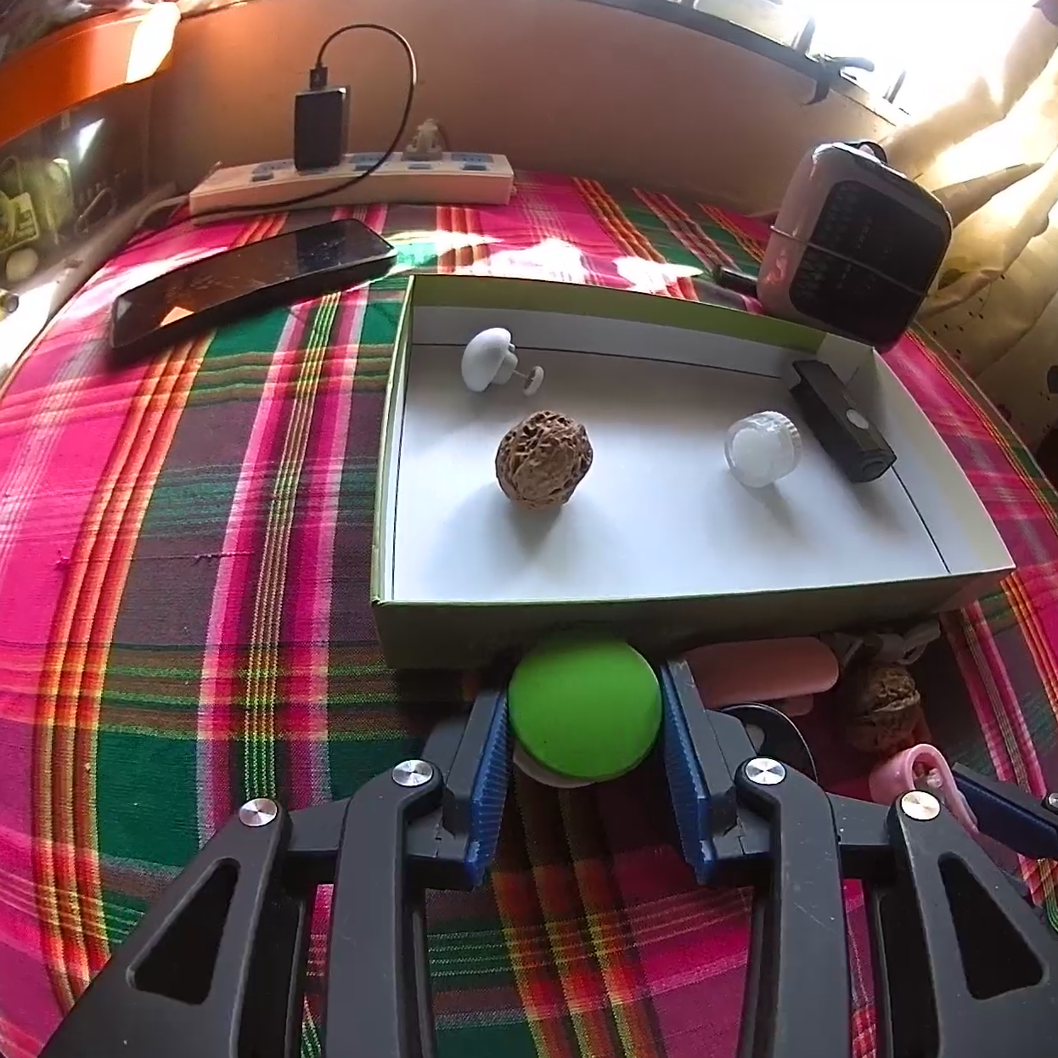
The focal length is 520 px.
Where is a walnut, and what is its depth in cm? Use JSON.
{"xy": [544, 458], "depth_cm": 14.9}
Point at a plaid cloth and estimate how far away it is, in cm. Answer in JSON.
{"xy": [139, 630], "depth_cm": 11.2}
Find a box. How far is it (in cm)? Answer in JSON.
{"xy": [662, 554], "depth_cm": 17.1}
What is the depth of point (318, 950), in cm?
8.3
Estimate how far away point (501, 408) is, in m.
0.193
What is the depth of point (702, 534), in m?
0.180
